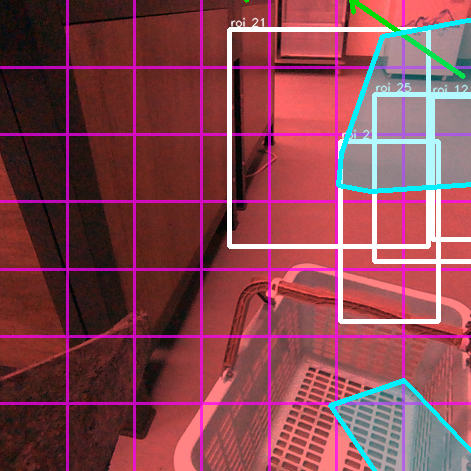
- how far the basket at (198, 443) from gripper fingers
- About 35.1 centimetres from the basket at (198, 443).
